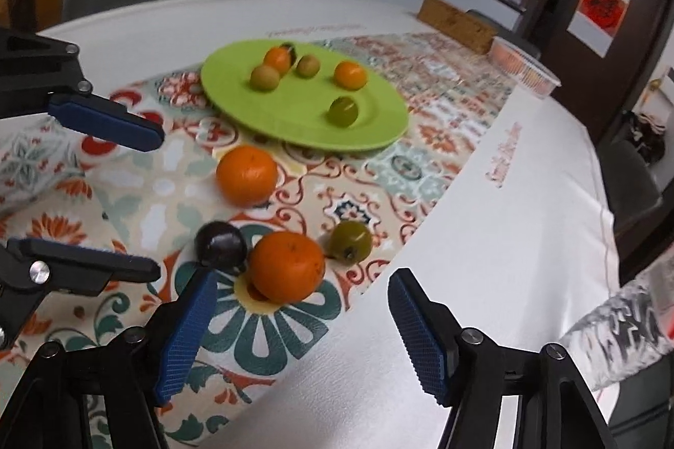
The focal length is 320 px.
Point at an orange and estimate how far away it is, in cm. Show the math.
Pixel: (246, 176)
Edge pixels: (225, 198), (269, 153)
Size in the image = √((269 - 225)² + (198 - 153)²) = 63 px
True size ≈ 4.0 cm
Distance = focal length · true size / size in the image = 320 · 4.0 / 63 = 20.3 cm
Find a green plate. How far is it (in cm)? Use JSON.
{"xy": [380, 136], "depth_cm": 27.2}
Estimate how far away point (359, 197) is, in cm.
24.1
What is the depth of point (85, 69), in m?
0.284
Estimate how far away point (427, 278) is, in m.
0.201
